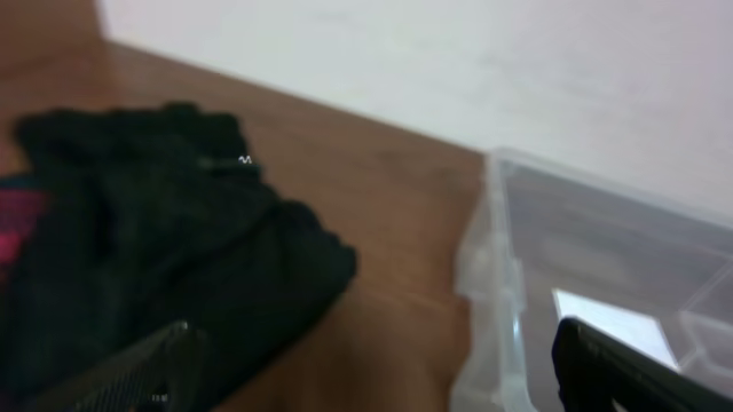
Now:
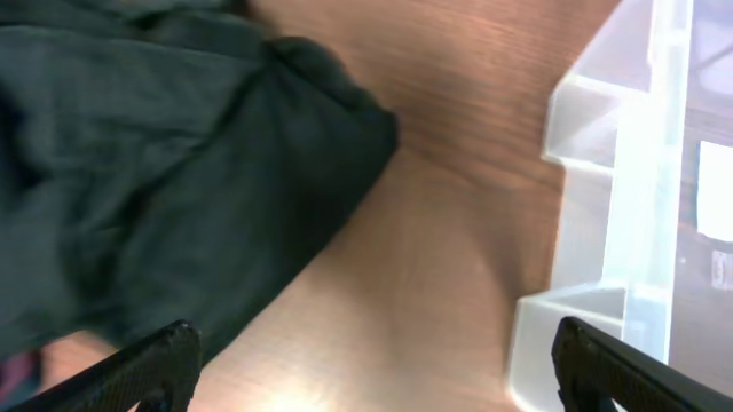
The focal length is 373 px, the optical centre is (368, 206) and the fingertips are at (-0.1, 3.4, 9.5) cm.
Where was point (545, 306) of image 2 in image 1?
[466, 392]
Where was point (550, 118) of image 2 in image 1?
[457, 268]
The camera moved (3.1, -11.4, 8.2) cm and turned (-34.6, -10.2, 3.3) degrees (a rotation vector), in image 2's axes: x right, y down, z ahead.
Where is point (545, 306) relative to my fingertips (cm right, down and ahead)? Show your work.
Same point in image 1: (466, 392)
Lens distortion: small
With the camera's turn undone = (466, 392) rotated by (34.6, 10.2, -3.3) degrees = (533, 149)
Shift in y = 149 - 306 = -157 px
Pixels from centre = 149 - 206 = -57 px
Depth = (focal length * move down - pixels from centre * move ahead) / shift = (373 * (-11.4) - (-57) * 8.2) / (-157) = (-4252.2 - (-467.4)) / (-157) = -3784.8 / (-157) = 24.1 cm
Right of the camera ≈ 11.6 cm
Down from the camera ≈ 6.5 cm
From the fingertips = (right, down, depth) - fingertips = (11.6, 6.5, 24.1) - (-0.1, 3.4, 9.5) = (11.7, 3.1, 14.6) cm
Would the fingertips close on that exact spot? no
